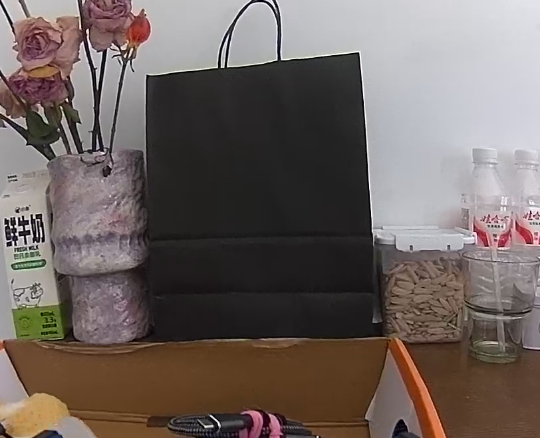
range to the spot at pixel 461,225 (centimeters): 63.1
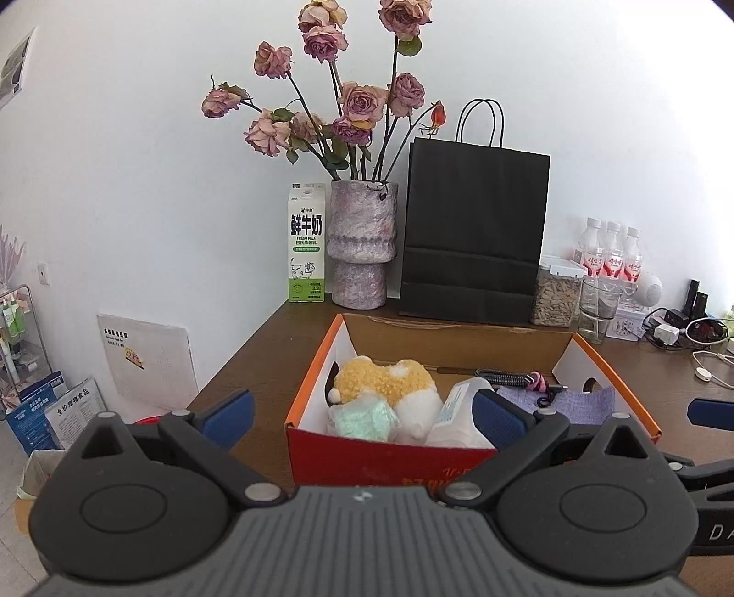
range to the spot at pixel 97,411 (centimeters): 104.3
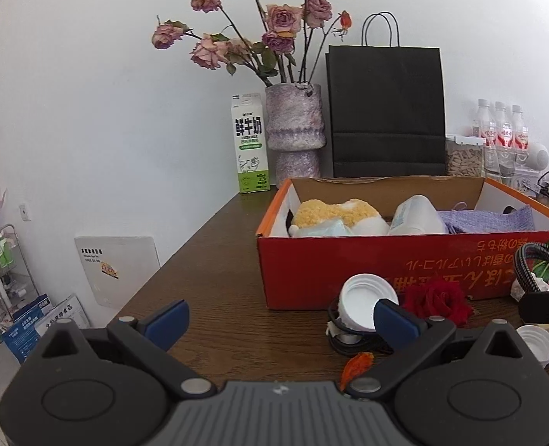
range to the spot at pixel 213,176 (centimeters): 79.5
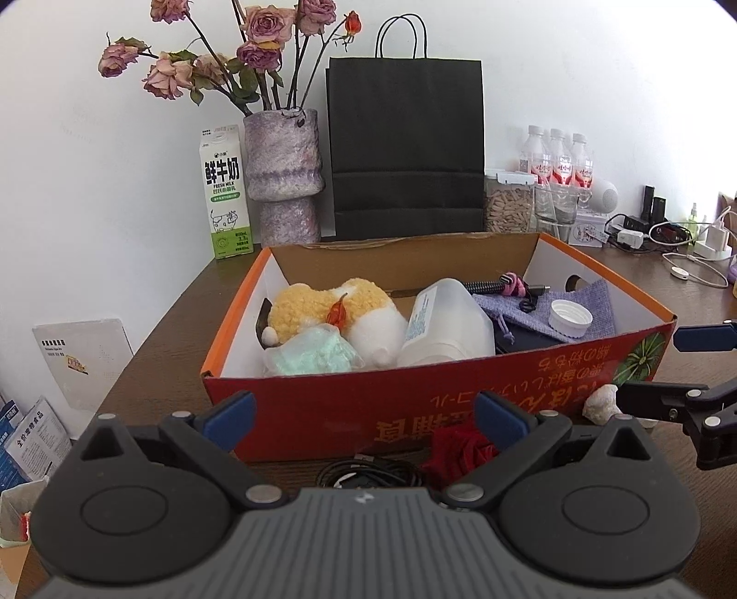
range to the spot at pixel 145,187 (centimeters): 59.2
